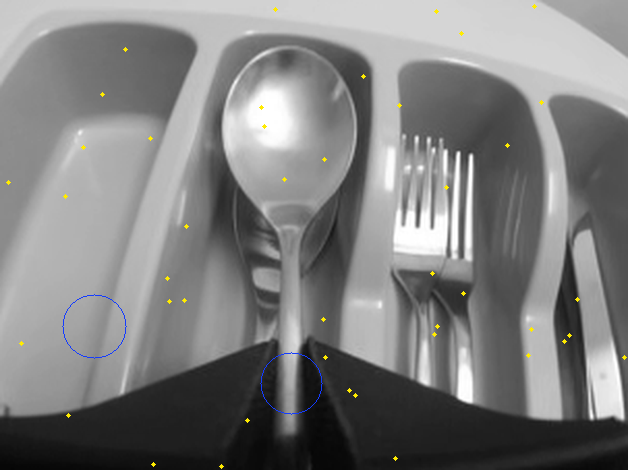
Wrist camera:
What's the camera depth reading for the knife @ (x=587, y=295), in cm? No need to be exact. The camera is separated from the knife @ (x=587, y=295) by 18 centimeters.
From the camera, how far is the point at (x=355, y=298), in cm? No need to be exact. The z-distance from the camera to the point at (x=355, y=298) is 15 centimeters.
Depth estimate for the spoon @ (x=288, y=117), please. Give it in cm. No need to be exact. From where the picture was taken, the spoon @ (x=288, y=117) is about 13 centimeters away.
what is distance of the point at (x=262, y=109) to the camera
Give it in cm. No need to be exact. In camera coordinates, the point at (x=262, y=109) has a depth of 13 centimeters.
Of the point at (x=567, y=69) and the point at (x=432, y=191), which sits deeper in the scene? Given the point at (x=567, y=69) and the point at (x=432, y=191), the farther one from the lens is the point at (x=567, y=69).
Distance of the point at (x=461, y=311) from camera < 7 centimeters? No
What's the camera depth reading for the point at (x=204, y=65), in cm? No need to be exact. In camera coordinates, the point at (x=204, y=65) has a depth of 15 centimeters.
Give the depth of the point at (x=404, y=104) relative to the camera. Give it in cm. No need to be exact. The photo places the point at (x=404, y=104) at a depth of 18 centimeters.
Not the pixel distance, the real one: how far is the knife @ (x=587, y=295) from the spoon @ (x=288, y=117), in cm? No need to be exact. The 3D distance between the knife @ (x=587, y=295) and the spoon @ (x=288, y=117) comes to 15 centimeters.
